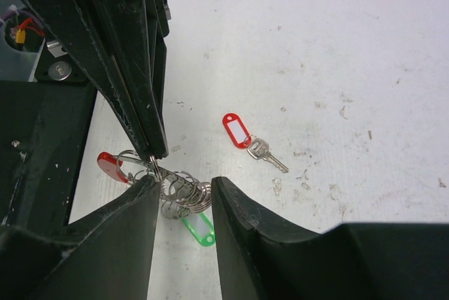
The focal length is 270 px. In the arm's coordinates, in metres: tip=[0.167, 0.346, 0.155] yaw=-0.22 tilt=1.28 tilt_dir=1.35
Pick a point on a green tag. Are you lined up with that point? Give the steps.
Green tag: at (197, 223)
Where the gripper would land if it went straight down: (184, 203)
Gap right in the image ~ 0.015 m
Gap up in the image ~ -0.001 m
Image right, in the arm's axes = (cos(yaw), sin(yaw)) = (cos(-0.22), sin(-0.22)) = (0.976, -0.218)
Image up, in the arm's axes = (-sin(yaw), cos(yaw)) = (0.218, 0.976)
Move = gap right * image right + gap up * image up = 0.015 * (0.976, -0.218) + (-0.001) * (0.218, 0.976) = (0.014, -0.004) m
New position = tip + move = (0.167, 0.346) + (0.014, -0.004) = (0.181, 0.342) m
Distance to move = sqrt(0.014**2 + (-0.004)**2) = 0.015 m
Lined up (within 0.02 m)? 0.015 < 0.02, so yes
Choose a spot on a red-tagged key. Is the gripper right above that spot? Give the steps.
Red-tagged key: at (234, 126)
Where the gripper would land if it went straight down: (184, 203)
Gap right in the image ~ 0.061 m
Gap up in the image ~ 0.114 m
Image right, in the arm's axes = (cos(yaw), sin(yaw)) = (cos(-0.22), sin(-0.22)) = (0.976, -0.218)
Image up, in the arm's axes = (-sin(yaw), cos(yaw)) = (0.218, 0.976)
Move = gap right * image right + gap up * image up = 0.061 * (0.976, -0.218) + 0.114 * (0.218, 0.976) = (0.084, 0.098) m
New position = tip + move = (0.167, 0.346) + (0.084, 0.098) = (0.251, 0.444) m
Distance to move = sqrt(0.084**2 + 0.098**2) = 0.129 m
Lined up (within 0.02 m)? 0.129 >= 0.02, so no
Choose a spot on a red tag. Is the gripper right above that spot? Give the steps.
Red tag: at (106, 159)
Where the gripper would land if it went straight down: (184, 203)
Gap right in the image ~ -0.054 m
Gap up in the image ~ 0.026 m
Image right, in the arm's axes = (cos(yaw), sin(yaw)) = (cos(-0.22), sin(-0.22)) = (0.976, -0.218)
Image up, in the arm's axes = (-sin(yaw), cos(yaw)) = (0.218, 0.976)
Move = gap right * image right + gap up * image up = -0.054 * (0.976, -0.218) + 0.026 * (0.218, 0.976) = (-0.047, 0.037) m
New position = tip + move = (0.167, 0.346) + (-0.047, 0.037) = (0.120, 0.383) m
Distance to move = sqrt((-0.047)**2 + 0.037**2) = 0.060 m
Lined up (within 0.02 m)? 0.060 >= 0.02, so no
